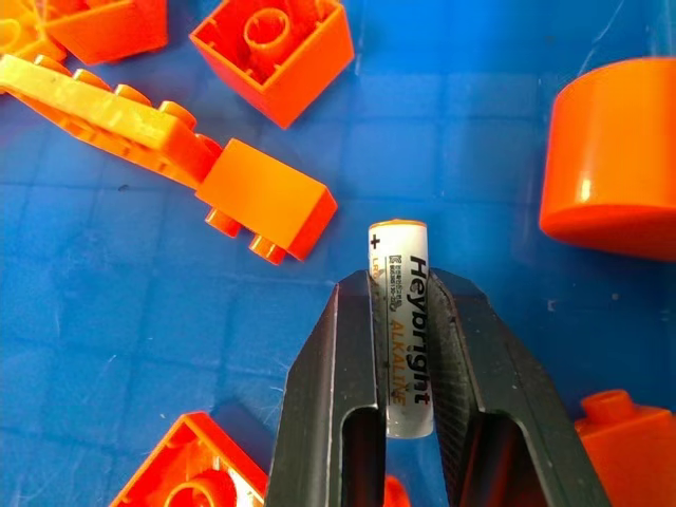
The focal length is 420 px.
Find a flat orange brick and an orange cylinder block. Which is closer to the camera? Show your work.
Flat orange brick: pixel (264, 201), depth ≈ 11.7 cm
Orange cylinder block: pixel (612, 169), depth ≈ 8.0 cm
Depths: 8.0 < 11.7
Closer: orange cylinder block
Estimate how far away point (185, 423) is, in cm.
11.2
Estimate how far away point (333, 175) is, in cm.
12.9
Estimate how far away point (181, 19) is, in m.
0.158
